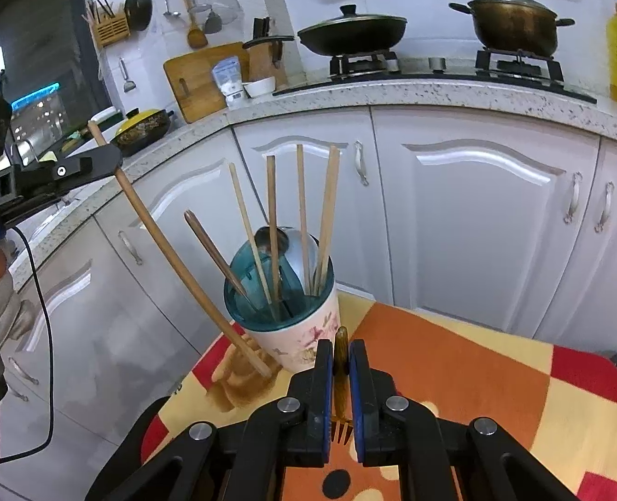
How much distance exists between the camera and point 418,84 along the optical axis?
39.9 centimetres

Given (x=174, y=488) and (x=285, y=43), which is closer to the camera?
(x=174, y=488)

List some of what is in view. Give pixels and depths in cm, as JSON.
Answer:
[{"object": "fork", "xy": [340, 364], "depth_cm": 11.7}]

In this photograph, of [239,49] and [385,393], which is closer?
[385,393]

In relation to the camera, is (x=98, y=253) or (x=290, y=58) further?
(x=290, y=58)

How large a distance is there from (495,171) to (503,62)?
37.2cm

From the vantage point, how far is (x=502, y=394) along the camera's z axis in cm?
22.9

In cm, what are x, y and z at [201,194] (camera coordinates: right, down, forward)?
(-30.8, -16.3, 76.5)

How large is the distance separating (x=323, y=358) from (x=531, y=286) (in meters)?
0.642

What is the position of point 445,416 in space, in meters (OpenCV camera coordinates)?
(0.143, 0.175, 0.236)

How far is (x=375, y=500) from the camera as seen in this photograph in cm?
18.7

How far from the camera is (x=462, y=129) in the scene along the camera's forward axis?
0.421 metres

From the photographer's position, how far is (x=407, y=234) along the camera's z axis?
0.658 metres

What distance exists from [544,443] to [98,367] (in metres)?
0.937

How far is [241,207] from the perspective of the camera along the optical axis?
0.320 m

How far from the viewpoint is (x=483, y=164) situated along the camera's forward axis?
0.434m

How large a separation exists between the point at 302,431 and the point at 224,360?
0.352m

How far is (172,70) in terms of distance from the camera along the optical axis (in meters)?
0.791
